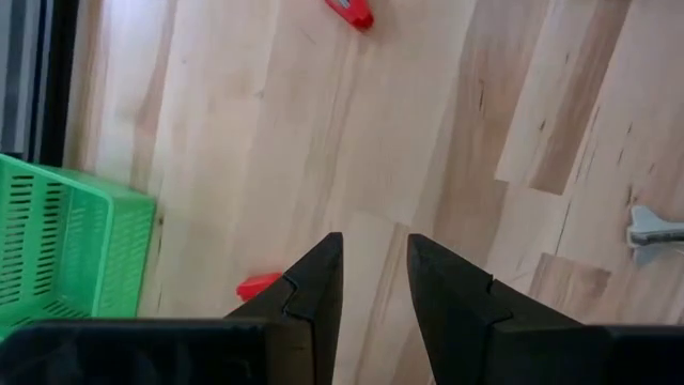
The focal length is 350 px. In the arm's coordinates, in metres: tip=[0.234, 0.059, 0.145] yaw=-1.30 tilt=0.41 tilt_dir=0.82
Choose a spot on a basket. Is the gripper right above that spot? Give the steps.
Basket: at (75, 218)
Going straight down, the gripper lands at: (404, 221)
Offset right in the picture ≈ -0.301 m
Offset up in the picture ≈ -0.001 m
Picture right, in the arm's axes = (cos(yaw), sin(yaw)) = (cos(-1.30), sin(-1.30)) = (0.267, -0.964)
Picture up, in the arm's axes = (-sin(yaw), cos(yaw)) = (0.964, 0.267)
Move = offset right * picture right + offset up * picture up = -0.301 * (0.267, -0.964) + (-0.001) * (0.964, 0.267) = (-0.081, 0.290) m
Goal = tip + move = (0.234, 0.059) + (-0.081, 0.290) = (0.153, 0.349) m
Length of the move = sqrt((-0.081)^2 + 0.290^2) = 0.301 m
Lined up (within 0.02 m)? 0.301 >= 0.02, so no
